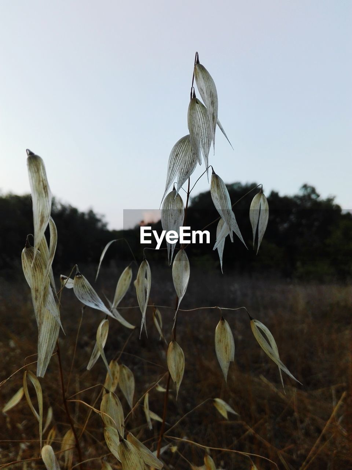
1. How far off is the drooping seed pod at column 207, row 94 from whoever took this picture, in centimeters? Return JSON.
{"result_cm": 12.5}
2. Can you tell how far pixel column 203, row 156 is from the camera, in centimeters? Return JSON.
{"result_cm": 12.5}
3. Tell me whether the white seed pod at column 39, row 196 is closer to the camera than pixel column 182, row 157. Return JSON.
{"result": true}
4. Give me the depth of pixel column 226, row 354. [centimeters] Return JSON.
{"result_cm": 14.2}
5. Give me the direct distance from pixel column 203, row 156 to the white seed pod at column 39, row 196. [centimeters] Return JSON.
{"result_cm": 4.5}
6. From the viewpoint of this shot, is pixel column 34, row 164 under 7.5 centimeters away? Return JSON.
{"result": false}
